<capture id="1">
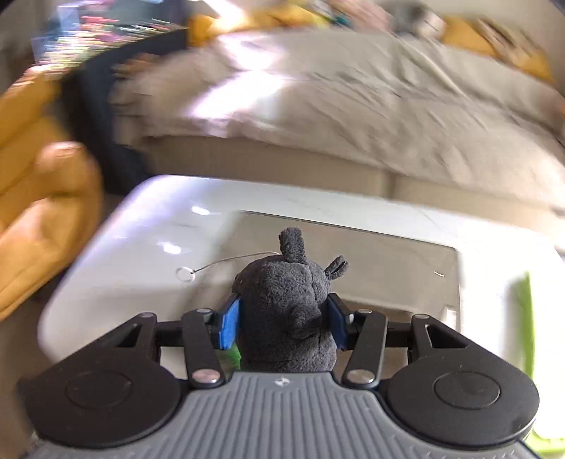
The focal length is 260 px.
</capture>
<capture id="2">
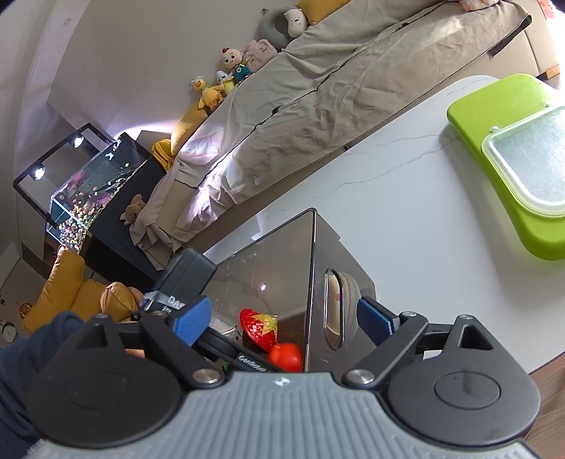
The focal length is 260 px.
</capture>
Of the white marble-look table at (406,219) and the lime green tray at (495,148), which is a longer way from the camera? white marble-look table
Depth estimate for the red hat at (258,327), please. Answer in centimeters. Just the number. 29.4
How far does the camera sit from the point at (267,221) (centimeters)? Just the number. 70.7
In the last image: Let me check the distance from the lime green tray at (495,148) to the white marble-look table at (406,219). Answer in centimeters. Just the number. 17.6
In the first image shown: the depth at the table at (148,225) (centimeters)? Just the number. 56.4
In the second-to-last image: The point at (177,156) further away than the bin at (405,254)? yes
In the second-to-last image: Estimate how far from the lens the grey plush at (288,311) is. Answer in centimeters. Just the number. 11.8
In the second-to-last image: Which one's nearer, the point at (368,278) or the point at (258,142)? point at (368,278)
